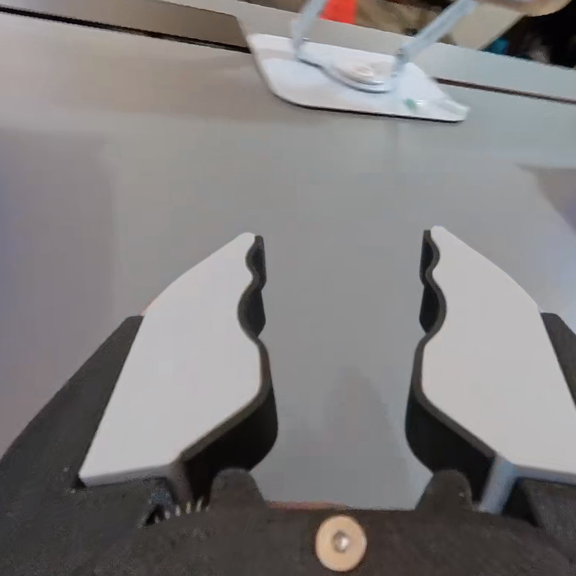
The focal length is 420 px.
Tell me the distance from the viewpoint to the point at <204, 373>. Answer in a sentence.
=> It's 8.1 centimetres away.
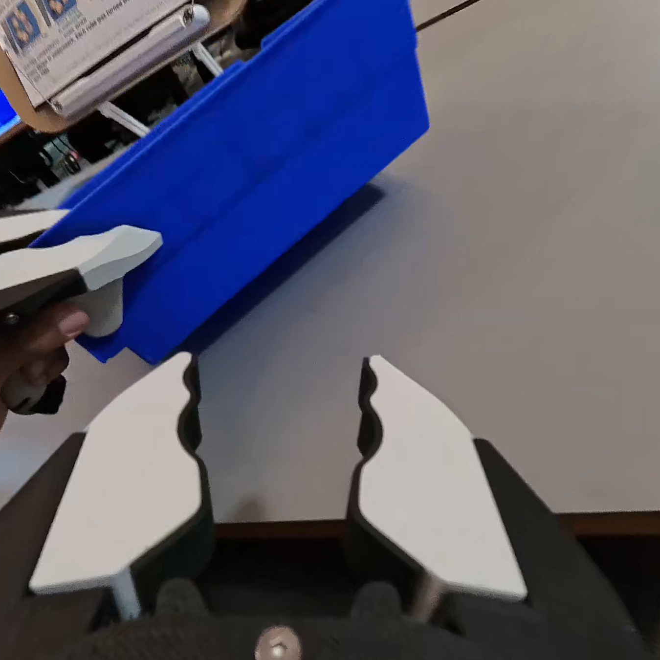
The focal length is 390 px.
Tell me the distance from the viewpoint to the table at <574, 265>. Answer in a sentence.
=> It's 23.7 centimetres away.
